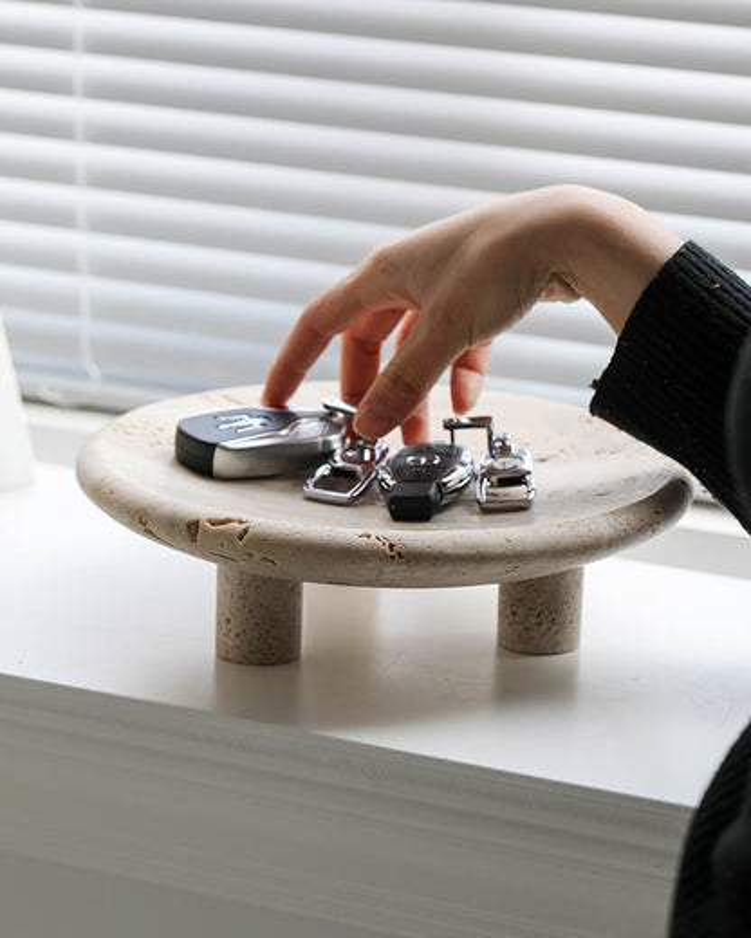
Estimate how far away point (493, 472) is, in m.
1.264
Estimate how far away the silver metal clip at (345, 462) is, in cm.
128.6
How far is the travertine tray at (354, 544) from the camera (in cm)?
124.5
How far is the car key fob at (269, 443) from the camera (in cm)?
130.0
